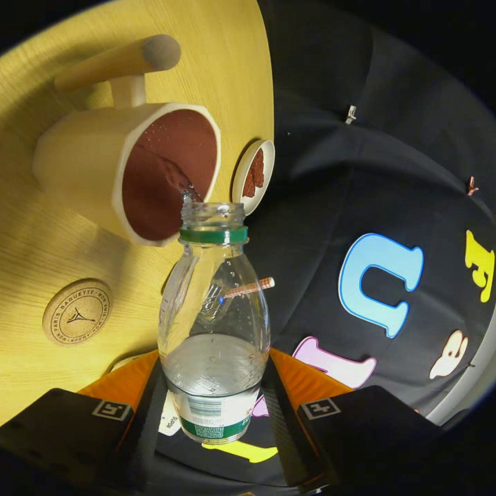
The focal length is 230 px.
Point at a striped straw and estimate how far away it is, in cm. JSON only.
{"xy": [246, 288], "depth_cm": 9.8}
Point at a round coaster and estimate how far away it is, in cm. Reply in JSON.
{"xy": [77, 311], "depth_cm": 20.4}
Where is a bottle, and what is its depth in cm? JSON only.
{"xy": [212, 322], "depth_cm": 9.4}
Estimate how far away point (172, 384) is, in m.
0.103
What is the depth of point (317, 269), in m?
0.602
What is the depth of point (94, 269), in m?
0.217
